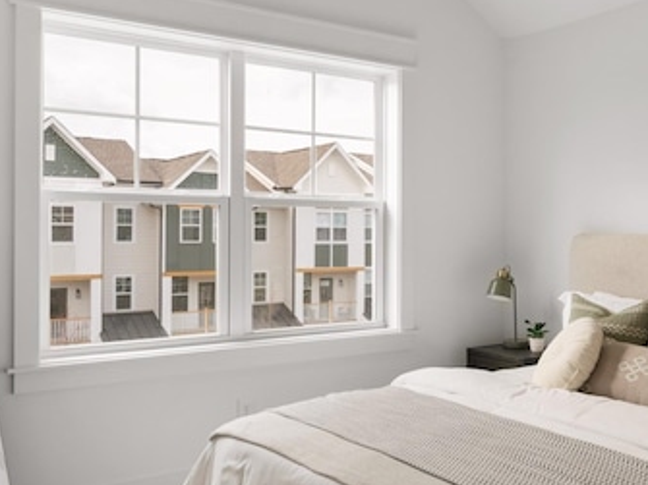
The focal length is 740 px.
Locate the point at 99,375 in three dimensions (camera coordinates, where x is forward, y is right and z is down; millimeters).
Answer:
(3488, -992, 602)

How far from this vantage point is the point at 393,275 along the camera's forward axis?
439 centimetres

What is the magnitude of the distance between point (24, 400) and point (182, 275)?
92 centimetres

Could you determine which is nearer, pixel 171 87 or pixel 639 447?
pixel 639 447

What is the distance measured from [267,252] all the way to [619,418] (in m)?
2.17

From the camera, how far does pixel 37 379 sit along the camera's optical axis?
335 centimetres

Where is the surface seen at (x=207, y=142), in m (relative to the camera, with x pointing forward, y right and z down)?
(3.92, -0.58, -0.51)

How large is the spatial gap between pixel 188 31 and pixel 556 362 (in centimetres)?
229

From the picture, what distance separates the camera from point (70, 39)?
3615 millimetres

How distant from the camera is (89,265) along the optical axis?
368 cm

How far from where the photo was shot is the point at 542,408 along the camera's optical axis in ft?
8.84

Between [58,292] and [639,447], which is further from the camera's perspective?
[58,292]

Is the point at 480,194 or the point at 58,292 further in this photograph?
the point at 480,194

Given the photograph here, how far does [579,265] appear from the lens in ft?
13.2

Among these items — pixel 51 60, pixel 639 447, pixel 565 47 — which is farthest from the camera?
pixel 565 47

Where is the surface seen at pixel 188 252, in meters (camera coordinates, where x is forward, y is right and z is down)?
(3.88, -0.67, 0.05)

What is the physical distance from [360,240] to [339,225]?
0.17 m

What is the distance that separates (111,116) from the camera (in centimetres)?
369

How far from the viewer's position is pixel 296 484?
2231 mm

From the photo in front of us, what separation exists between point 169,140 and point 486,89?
203 cm

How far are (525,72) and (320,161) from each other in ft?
4.76

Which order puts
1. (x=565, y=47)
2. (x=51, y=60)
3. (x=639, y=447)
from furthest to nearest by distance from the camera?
(x=565, y=47)
(x=51, y=60)
(x=639, y=447)

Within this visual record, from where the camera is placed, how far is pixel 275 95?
411 centimetres
